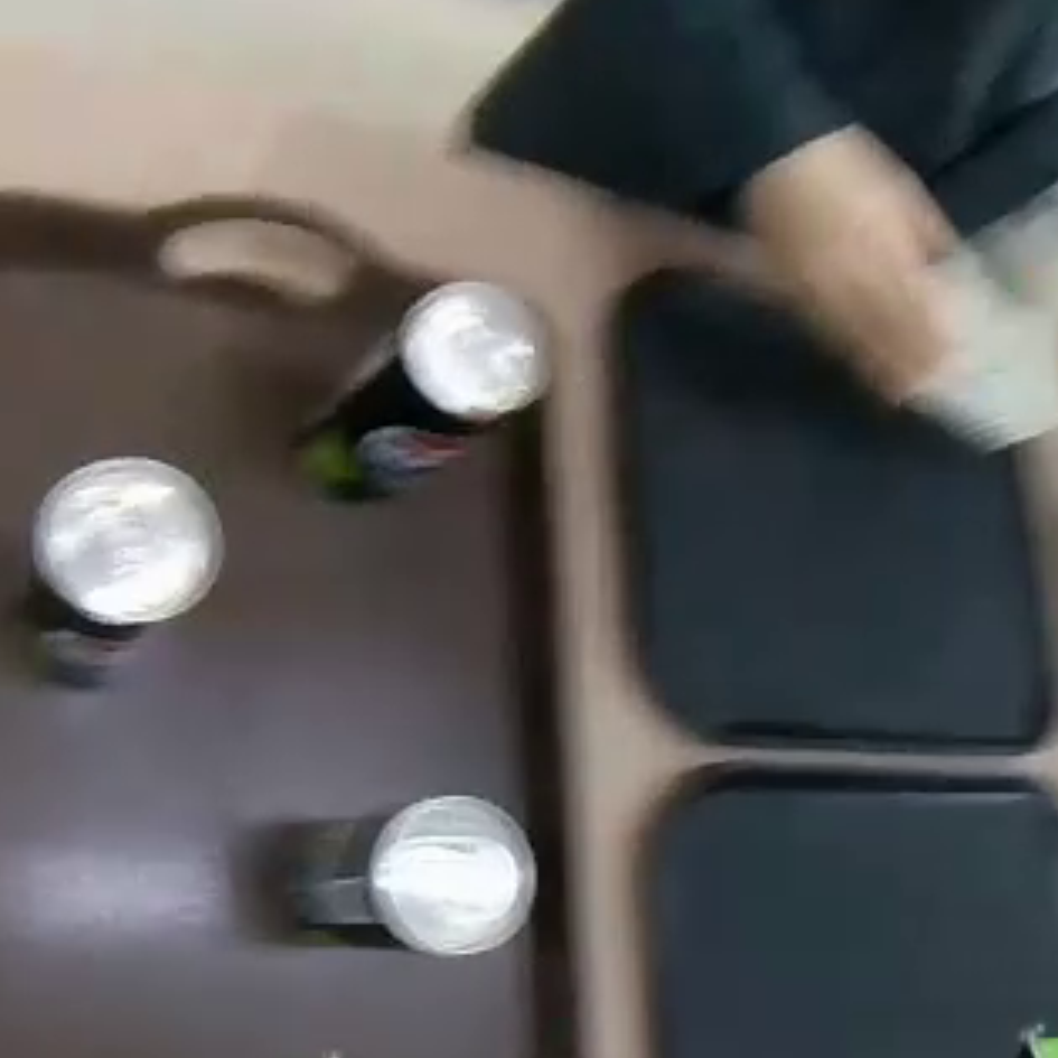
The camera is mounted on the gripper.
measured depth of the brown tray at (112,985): 16.9 in
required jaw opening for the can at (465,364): 1.7 in
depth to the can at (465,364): 16.7 in
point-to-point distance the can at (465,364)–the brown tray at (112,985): 10.6 in
